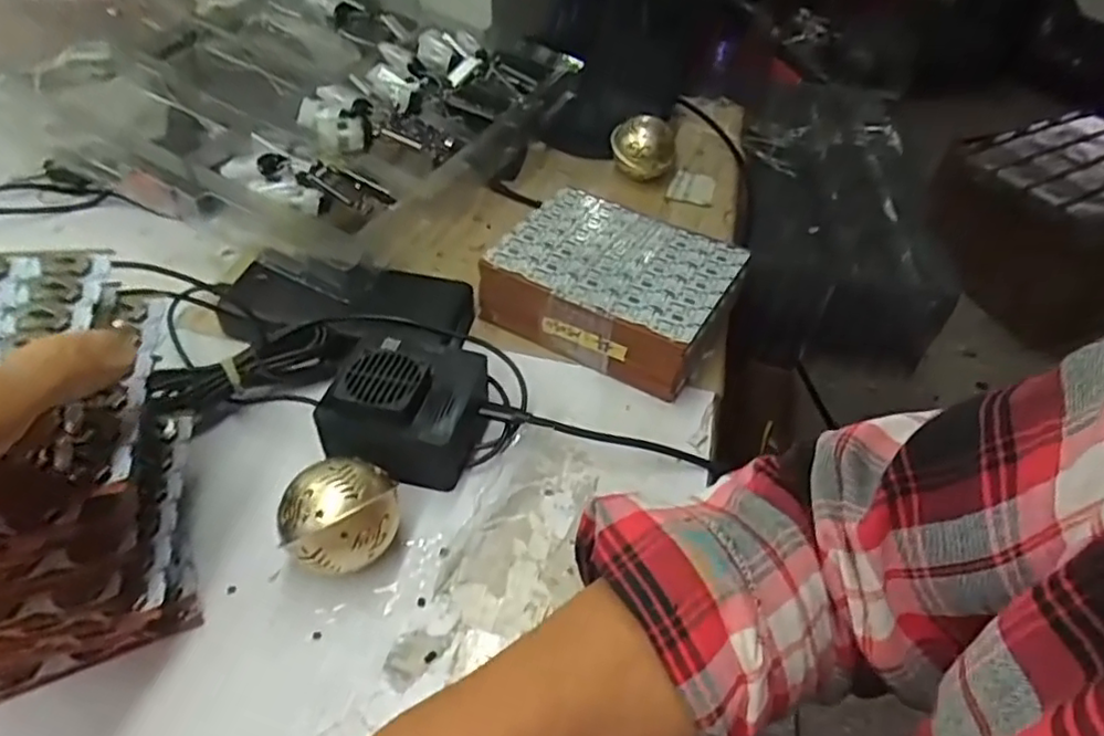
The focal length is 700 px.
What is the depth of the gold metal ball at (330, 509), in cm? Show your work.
Opposite edges: (276, 516), (400, 516)
True span: about 6.1 cm
Span in the image = 400 - 276 = 124 px
Distance from the camera = focal length * true span / span in the image = 700 * 6.1 / 124 = 34.4 cm
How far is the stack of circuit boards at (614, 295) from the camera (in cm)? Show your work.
Opposite edges: (487, 251), (710, 347)
True span: about 16.9 cm
Span in the image = sqrt((710 - 487)^2 + (347 - 251)^2) = 243 px
Distance from the camera = focal length * true span / span in the image = 700 * 16.9 / 243 = 48.7 cm
